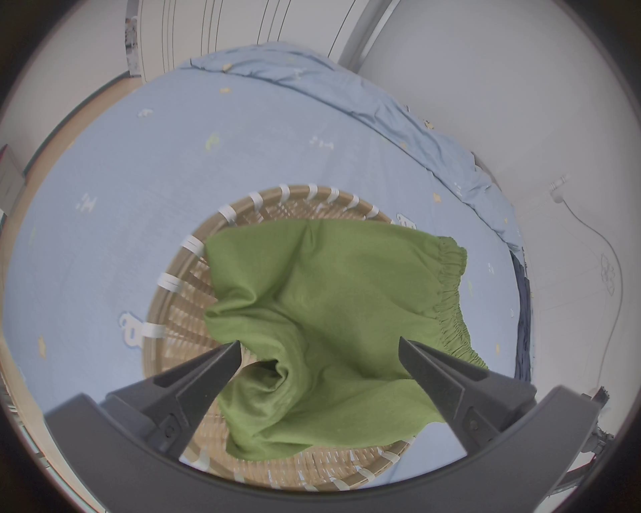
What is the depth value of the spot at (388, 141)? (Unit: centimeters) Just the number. 41.5
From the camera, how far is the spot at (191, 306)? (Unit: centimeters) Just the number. 10.1
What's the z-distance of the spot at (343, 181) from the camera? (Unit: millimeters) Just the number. 285
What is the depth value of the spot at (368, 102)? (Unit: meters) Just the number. 0.385
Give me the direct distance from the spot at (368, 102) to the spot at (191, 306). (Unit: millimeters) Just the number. 601
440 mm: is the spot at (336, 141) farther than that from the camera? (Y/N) N
